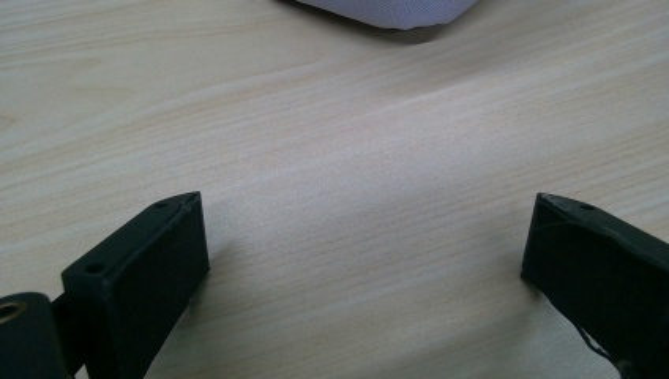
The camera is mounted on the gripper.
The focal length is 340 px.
Q: Distance of the point at (x=324, y=128) from the lens? Tell me briefly.
A: 12.4cm or so.
Q: please estimate depth for the point at (x=472, y=152)
Answer in a sentence.
A: It's 11.9cm away.
Q: How far does the point at (x=549, y=112) lie from the point of view of this shot? Answer in a sentence.
A: It's roughly 12.7cm from the lens.
Q: How far does the point at (x=452, y=210) lie from the point of view of this shot? Tell me briefly.
A: 11.0cm.
Q: Based on this photo, what's the distance between the point at (x=183, y=86) and the point at (x=3, y=188)? Tell me briefly.
A: About 6.9cm apart.
Q: How far is the point at (x=324, y=128) to the point at (x=549, y=112)? Tell me briefly.
A: Best guess: 8.4cm.
Q: Now find how far the point at (x=67, y=172) is from the point at (x=452, y=210). Tell me briefly.
A: approx 13.1cm
Q: i need the depth for the point at (x=3, y=188)
Answer in a sentence.
A: It's roughly 11.5cm from the lens.
